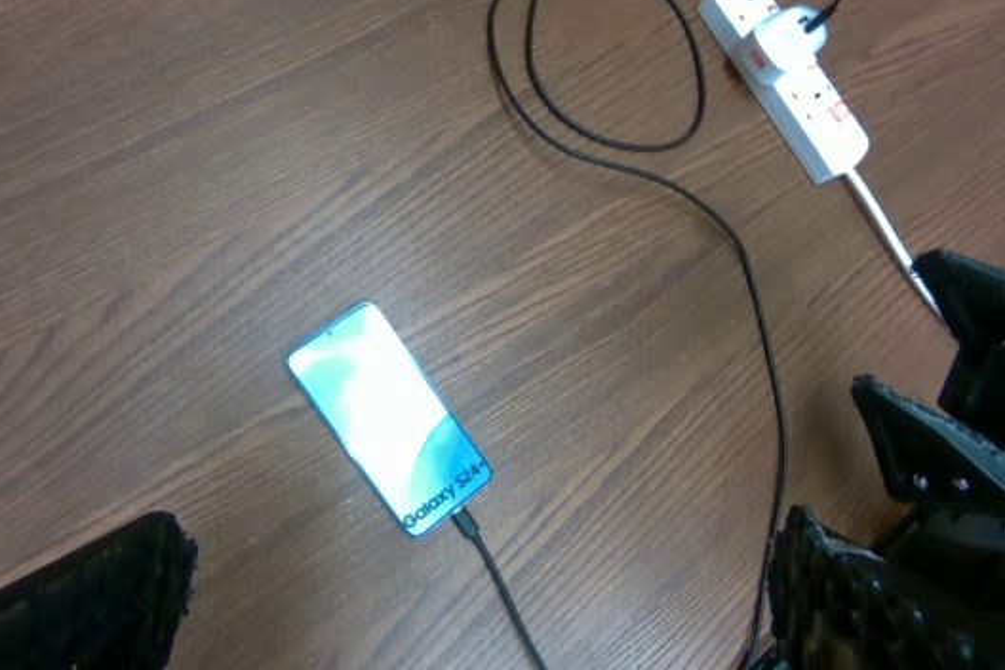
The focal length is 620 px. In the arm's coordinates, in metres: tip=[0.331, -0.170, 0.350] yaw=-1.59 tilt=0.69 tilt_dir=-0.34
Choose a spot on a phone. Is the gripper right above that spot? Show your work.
Phone: pixel (354, 368)
Spot straight below the gripper: (359, 469)
Offset right in the image ≈ -0.006 m
Offset up in the image ≈ 0.070 m
Image right, in the arm's axes = (cos(yaw), sin(yaw)) = (cos(-1.59), sin(-1.59)) = (-0.019, -1.000)
Image up, in the arm's axes = (-sin(yaw), cos(yaw)) = (1.000, -0.019)
Move = offset right × image right + offset up × image up = -0.006 × (-0.019, -1.000) + 0.070 × (1.000, -0.019) = (0.070, 0.005) m
Target = tip + move = (0.331, -0.170) + (0.070, 0.005) = (0.401, -0.165) m
Distance to move = √(0.070² + 0.005²) = 0.070 m
Lined up (within 0.02 m)? 0.070 ≥ 0.02, so no
